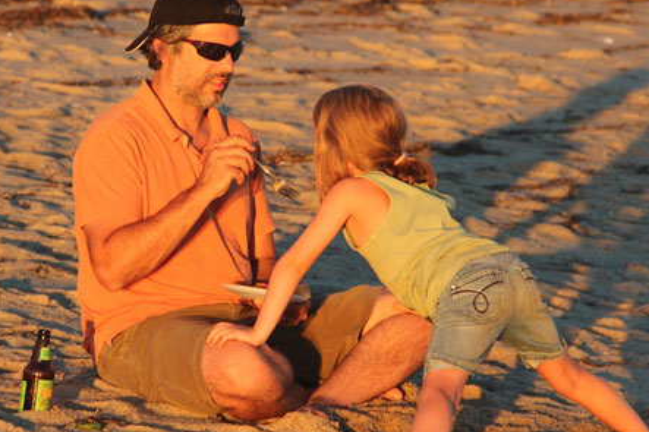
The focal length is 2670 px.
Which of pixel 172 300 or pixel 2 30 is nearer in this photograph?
pixel 172 300

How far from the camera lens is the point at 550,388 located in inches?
401

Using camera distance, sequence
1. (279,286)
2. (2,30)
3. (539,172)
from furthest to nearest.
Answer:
(2,30) > (539,172) > (279,286)

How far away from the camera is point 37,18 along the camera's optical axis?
19896mm

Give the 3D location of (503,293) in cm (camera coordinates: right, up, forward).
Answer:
(53, -23, 799)

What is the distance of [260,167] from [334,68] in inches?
392

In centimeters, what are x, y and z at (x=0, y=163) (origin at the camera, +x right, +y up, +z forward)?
(-181, 29, 1489)

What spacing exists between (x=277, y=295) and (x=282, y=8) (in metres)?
14.1

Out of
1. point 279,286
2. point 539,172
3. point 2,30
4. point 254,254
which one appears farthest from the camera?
point 2,30

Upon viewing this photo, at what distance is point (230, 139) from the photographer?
8548mm

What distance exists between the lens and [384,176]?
8.47 m

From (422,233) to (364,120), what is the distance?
0.40m

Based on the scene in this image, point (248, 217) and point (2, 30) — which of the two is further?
point (2, 30)

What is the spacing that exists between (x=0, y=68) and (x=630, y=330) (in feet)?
23.7

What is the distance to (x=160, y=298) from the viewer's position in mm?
9204

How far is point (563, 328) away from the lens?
38.1ft

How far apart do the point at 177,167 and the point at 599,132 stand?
9091mm

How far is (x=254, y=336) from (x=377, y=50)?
12159 millimetres

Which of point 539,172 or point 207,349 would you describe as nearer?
point 207,349

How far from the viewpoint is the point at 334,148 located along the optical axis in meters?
8.52

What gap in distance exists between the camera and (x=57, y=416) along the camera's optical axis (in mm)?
8646

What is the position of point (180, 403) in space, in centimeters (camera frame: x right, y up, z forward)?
(-48, -62, 887)

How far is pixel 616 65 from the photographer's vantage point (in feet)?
68.5
